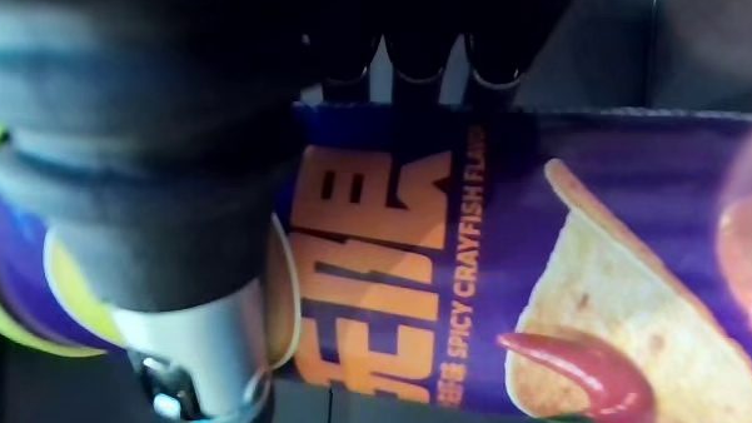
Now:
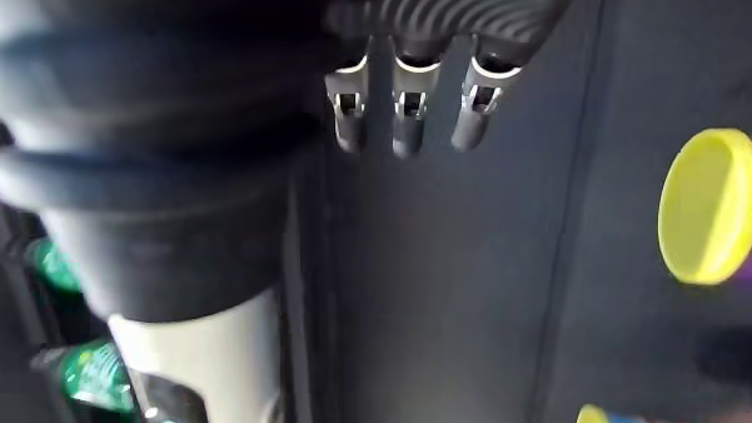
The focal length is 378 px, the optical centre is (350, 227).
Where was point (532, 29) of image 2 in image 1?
on the gripper
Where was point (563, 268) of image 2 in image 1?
[340, 404]
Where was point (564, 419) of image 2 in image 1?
out of view
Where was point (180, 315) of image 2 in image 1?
on the gripper
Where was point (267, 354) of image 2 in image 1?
on the gripper
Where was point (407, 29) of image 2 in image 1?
on the gripper
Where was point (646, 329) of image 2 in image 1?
out of view
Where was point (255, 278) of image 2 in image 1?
on the gripper
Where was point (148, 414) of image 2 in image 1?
on the gripper
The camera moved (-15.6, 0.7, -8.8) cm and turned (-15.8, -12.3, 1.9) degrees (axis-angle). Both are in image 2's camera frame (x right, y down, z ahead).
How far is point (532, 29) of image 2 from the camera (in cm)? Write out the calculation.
In image 1: it moves with the camera, so can't triangulate
Depth by eye ~ 7.5 cm
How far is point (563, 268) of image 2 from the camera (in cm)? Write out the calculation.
In image 1: (340, 404)
Lens distortion: small
Corrected for the turn = (340, 404) rotated by (15.8, 12.3, -1.9) degrees = (424, 289)
Disparity in x = 424 - 563 = -139 px
Pixels from centre = 424 - 350 = 74 px
Depth = (focal length * move right - pixels from centre * move ahead) / disparity = (378 * (-15.6) - 74 * (-8.8)) / (-139) = (-5896.8 - (-651.2)) / (-139) = -5245.6 / (-139) = 37.7 cm
